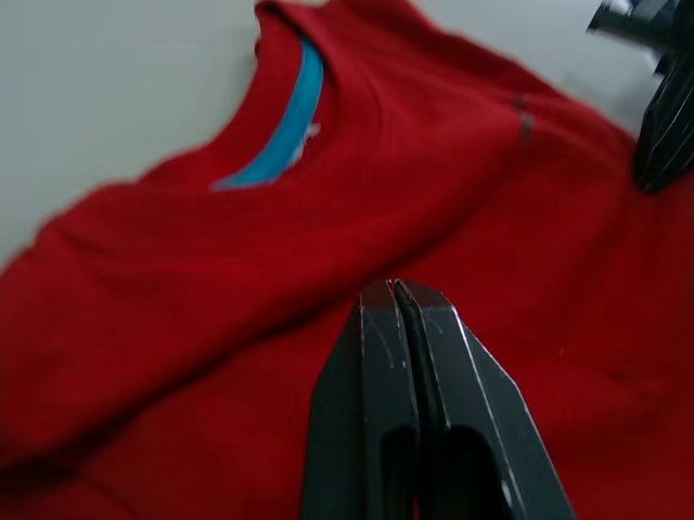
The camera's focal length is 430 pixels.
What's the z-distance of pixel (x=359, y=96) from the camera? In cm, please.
19.0 cm or so.
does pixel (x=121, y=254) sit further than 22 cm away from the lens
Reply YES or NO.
NO.
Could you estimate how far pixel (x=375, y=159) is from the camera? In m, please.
Somewhere near 0.168 m.
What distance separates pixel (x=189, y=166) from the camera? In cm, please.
Around 16.7 cm.
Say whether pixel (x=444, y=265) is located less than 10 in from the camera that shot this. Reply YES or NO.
YES.
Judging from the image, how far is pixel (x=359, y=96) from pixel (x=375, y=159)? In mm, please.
Somewhere around 41 mm.
